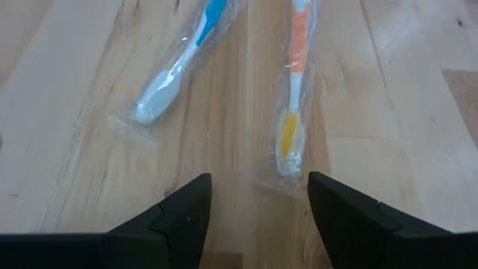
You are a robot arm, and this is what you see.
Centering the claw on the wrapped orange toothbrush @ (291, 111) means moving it two centimetres to the right and two centimetres up.
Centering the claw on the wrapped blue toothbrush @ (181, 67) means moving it four centimetres to the left and five centimetres up.
